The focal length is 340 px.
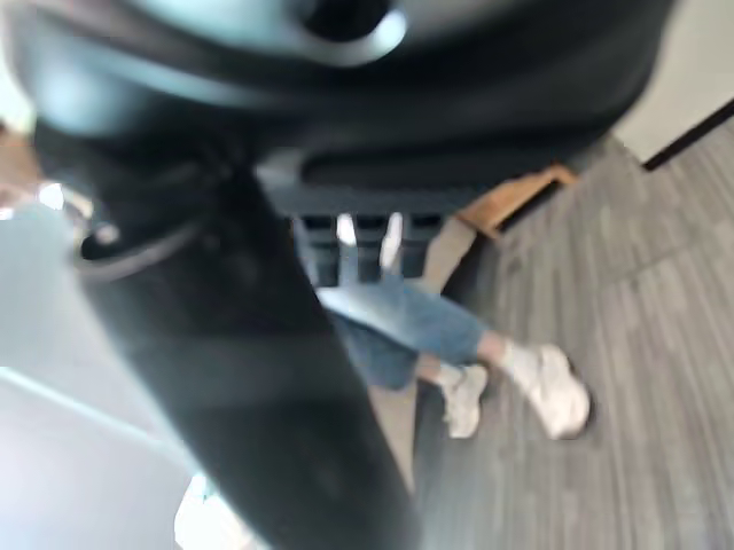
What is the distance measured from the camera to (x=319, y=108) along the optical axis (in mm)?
107

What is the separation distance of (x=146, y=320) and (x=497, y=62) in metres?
0.136

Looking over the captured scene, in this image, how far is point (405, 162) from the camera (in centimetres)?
11.4

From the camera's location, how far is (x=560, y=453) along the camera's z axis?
0.866 meters

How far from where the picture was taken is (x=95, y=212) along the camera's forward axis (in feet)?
0.379

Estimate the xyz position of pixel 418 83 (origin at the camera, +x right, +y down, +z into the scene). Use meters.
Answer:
(0.016, -0.063, 0.107)

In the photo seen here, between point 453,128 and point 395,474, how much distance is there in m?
0.178

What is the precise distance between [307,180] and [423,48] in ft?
0.176

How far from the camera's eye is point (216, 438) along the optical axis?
0.365 feet

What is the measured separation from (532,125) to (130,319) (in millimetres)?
141

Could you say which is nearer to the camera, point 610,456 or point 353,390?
point 353,390

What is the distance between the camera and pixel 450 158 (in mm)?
113

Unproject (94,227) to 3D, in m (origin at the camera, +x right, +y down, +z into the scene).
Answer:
(-0.093, -0.020, 0.118)

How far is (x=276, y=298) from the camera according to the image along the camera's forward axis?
0.364ft

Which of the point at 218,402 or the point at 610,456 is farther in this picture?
the point at 610,456

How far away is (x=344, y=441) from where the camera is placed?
12.2cm

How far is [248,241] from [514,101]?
0.310 feet

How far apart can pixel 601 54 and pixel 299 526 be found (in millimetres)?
187

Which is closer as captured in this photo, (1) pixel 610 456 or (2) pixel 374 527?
(2) pixel 374 527

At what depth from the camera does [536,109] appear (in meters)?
0.109

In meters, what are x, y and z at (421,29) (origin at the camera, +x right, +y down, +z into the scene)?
(0.017, -0.079, 0.107)
